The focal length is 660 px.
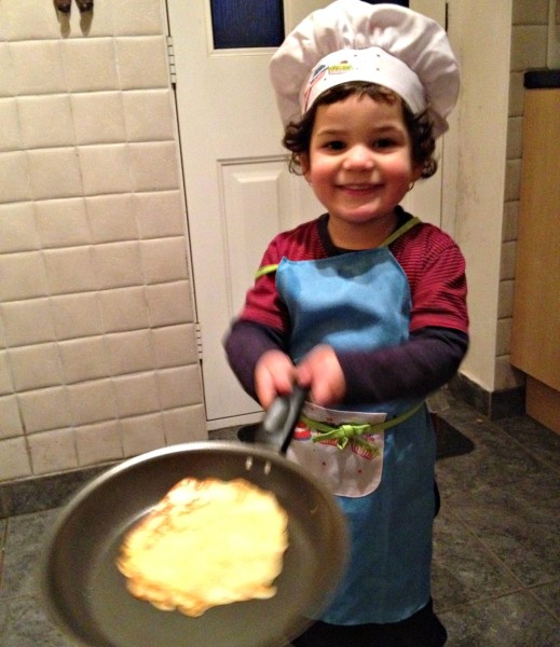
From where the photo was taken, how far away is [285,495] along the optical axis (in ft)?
2.35

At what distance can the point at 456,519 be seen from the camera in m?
1.52

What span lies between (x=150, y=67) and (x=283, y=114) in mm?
596

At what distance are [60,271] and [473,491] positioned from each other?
1.11 metres

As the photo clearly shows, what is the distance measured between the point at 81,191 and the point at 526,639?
1.26 m

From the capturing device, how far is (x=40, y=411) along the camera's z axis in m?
1.59

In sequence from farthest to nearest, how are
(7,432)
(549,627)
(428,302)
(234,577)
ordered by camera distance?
(7,432) > (549,627) > (428,302) > (234,577)

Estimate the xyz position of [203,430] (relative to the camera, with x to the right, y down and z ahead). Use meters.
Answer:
(-0.20, 0.28, 1.71)

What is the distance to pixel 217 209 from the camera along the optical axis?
178cm

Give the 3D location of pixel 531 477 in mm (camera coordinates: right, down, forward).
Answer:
(631, 386, 1660)

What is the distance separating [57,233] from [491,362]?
1.23 meters

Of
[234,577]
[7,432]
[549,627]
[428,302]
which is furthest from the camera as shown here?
[7,432]

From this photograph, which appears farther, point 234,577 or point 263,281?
point 263,281

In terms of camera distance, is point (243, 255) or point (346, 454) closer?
point (346, 454)

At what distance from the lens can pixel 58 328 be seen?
1536mm

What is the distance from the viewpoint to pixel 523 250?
5.82 ft

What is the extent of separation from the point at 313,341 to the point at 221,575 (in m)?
0.32

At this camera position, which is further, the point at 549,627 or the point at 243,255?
the point at 243,255

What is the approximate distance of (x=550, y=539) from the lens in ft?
4.70

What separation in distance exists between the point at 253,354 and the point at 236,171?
1.09 metres

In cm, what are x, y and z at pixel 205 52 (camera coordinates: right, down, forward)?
(-19, -67, 164)

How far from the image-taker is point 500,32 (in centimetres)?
166

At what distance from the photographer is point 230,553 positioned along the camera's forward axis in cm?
69
